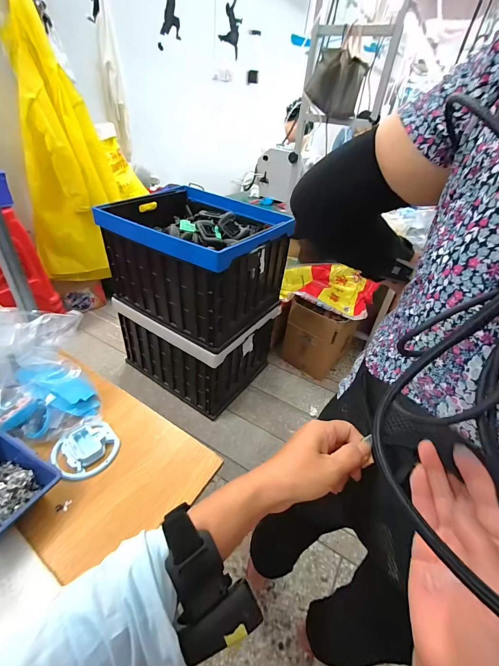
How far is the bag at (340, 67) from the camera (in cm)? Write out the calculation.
Opposite edges: (356, 26), (326, 119)
True size ≈ 40.3 cm
Apparent size = √((356 − 326)² + (119 − 26)²) = 98 px
Focal length ≈ 300 px
Depth = focal length × true size ÷ apparent size = 300 × 40.3 ÷ 98 = 123.4 cm
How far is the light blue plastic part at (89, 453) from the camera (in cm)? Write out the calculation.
Opposite edges: (59, 470), (114, 431)
True size ≈ 11.4 cm
Apparent size = √((114 − 59)² + (470 − 431)²) = 67 px
Depth = focal length × true size ÷ apparent size = 300 × 11.4 ÷ 67 = 51.0 cm
